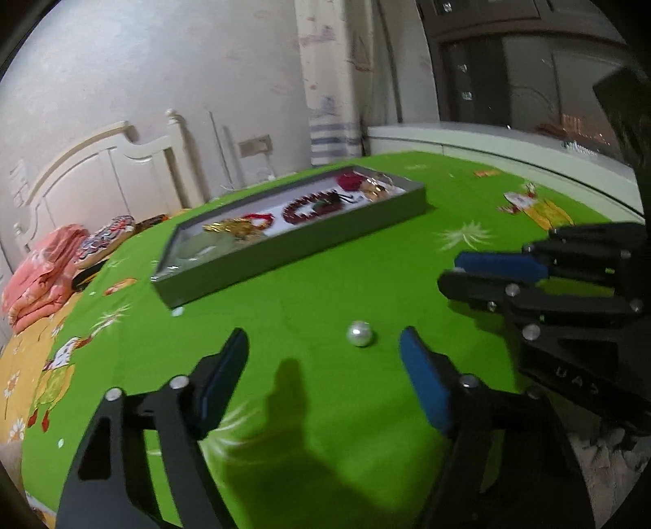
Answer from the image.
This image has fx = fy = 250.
> So how far away from us is point (325, 381) in this picture? Report lengths in cm. A rough figure will do.
12
> What's nearer the camera in this picture, point (222, 268) or point (336, 138)?
point (222, 268)
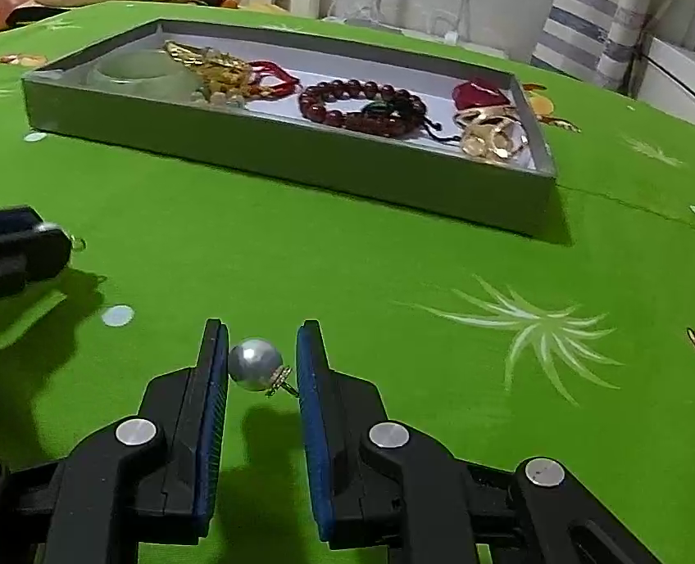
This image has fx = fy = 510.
> So how far away from us is point (438, 104) in this picture? Report lengths in cm. A rough figure will do.
34
> What's nearer the camera in this picture, point (668, 372) or point (278, 67)?
point (668, 372)
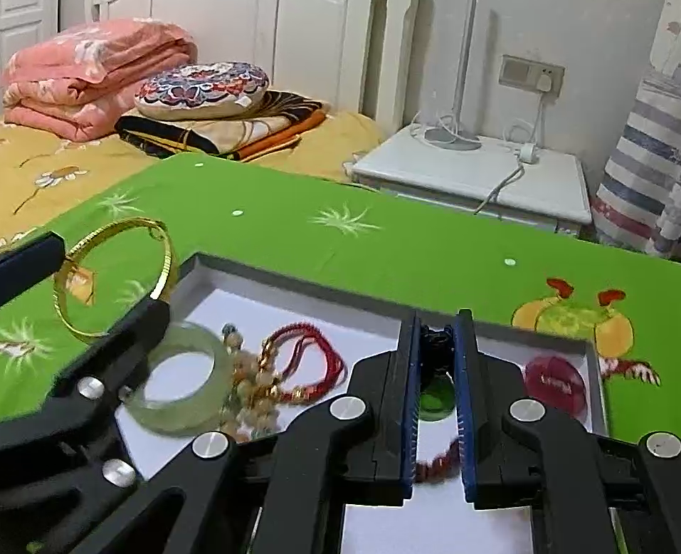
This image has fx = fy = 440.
> So how far away from us is point (471, 377) in this picture? Report lengths in cm. A rough figure will do.
9
> What's nearer the camera in this picture, point (282, 44) or point (328, 325)?
point (328, 325)
